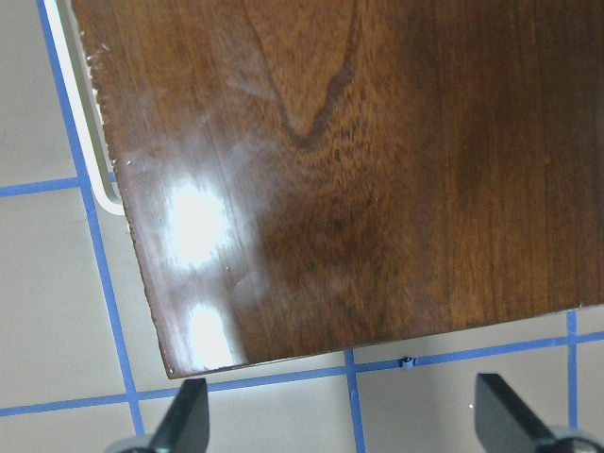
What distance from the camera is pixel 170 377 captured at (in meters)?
0.249

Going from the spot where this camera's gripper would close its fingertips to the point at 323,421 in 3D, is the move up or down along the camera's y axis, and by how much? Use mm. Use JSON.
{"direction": "down", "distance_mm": 156}

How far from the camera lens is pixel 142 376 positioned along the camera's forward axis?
473 millimetres

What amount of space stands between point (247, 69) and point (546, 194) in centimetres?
16.7

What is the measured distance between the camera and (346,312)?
0.792 ft

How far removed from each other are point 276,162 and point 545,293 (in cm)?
16.2

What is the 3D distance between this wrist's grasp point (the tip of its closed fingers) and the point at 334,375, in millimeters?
331

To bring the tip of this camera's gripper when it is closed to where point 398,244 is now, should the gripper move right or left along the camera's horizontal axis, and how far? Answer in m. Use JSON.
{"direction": "right", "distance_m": 0.038}

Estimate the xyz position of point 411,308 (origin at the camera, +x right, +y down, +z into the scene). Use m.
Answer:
(0.059, 0.044, 0.241)

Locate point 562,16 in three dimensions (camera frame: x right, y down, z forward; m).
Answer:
(0.126, -0.104, 0.213)

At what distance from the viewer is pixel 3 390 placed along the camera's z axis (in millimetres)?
475

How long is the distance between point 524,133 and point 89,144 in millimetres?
254

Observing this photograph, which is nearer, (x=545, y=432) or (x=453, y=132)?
(x=545, y=432)

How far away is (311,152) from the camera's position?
8.84 inches

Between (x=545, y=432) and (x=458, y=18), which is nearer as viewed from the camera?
(x=545, y=432)

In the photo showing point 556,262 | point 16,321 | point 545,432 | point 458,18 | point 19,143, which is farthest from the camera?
point 16,321

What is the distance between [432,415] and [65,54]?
0.479 m

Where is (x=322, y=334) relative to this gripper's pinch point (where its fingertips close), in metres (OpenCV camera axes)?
(-0.003, 0.002, 0.083)

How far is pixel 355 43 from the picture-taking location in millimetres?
215

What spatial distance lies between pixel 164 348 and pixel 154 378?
262mm

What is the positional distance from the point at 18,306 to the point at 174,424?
435mm

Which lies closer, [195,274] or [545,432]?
[545,432]

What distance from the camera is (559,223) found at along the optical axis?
232mm

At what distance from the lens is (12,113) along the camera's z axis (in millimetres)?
423

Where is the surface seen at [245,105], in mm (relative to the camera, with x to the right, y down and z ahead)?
(-29, -62, 220)

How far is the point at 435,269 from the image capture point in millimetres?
237

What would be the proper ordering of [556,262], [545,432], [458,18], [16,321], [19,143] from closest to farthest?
[545,432]
[458,18]
[556,262]
[19,143]
[16,321]
